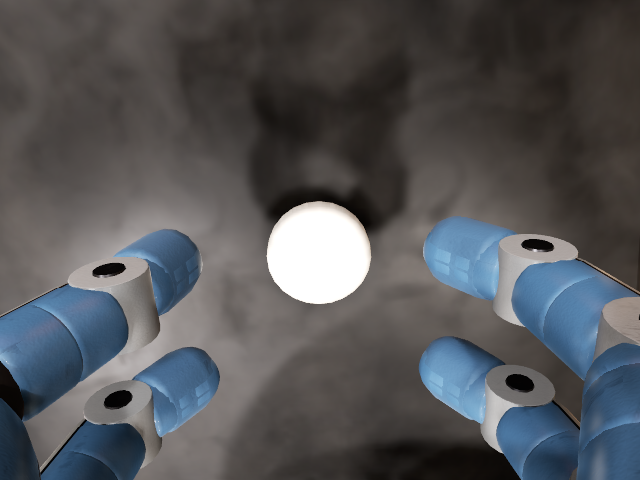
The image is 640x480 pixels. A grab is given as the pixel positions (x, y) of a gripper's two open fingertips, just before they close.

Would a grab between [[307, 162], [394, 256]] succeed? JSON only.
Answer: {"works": false, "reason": "slips"}

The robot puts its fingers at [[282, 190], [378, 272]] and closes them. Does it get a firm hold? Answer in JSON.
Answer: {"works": true}

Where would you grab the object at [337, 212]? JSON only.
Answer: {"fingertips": [[241, 250], [396, 243]]}

